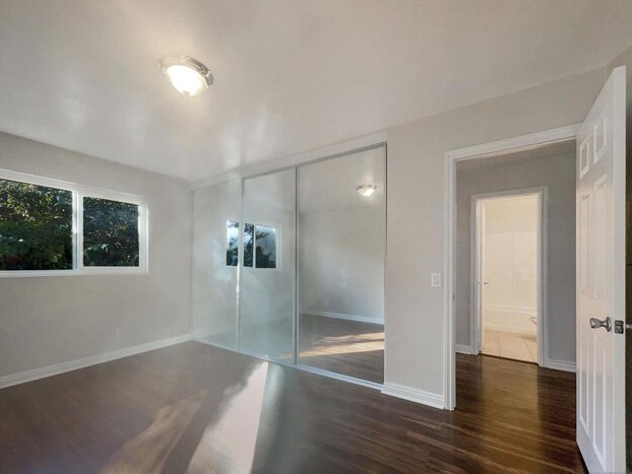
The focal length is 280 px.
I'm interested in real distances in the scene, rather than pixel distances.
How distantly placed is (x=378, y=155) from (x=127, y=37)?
2.23 metres

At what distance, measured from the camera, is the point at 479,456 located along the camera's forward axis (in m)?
1.85

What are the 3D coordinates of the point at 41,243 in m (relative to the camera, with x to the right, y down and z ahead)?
(-3.08, 0.07, 3.16)

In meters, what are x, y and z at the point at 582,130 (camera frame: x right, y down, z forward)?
(1.76, -0.71, 1.86)

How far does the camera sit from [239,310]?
4.12m

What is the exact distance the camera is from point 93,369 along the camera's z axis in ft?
10.9

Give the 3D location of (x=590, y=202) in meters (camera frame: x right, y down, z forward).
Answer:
(1.65, -0.21, 1.69)

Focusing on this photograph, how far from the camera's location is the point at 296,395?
8.87ft

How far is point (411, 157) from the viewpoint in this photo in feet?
8.74

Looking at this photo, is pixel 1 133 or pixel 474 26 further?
pixel 1 133

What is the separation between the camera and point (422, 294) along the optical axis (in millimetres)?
2549

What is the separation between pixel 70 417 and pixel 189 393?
2.93 feet

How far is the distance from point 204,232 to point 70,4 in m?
3.40

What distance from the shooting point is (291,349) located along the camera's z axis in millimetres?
3541

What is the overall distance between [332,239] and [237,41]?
2.29 meters

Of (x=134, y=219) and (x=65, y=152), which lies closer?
(x=65, y=152)

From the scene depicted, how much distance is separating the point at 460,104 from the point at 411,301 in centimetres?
177

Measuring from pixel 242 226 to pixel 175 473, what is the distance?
114 inches

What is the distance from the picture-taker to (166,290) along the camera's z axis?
4.33m

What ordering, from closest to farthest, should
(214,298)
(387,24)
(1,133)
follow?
(387,24) → (1,133) → (214,298)

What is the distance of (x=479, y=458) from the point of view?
6.02 feet

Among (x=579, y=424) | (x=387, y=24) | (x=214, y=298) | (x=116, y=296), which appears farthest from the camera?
(x=214, y=298)

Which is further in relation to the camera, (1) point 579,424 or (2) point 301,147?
(2) point 301,147
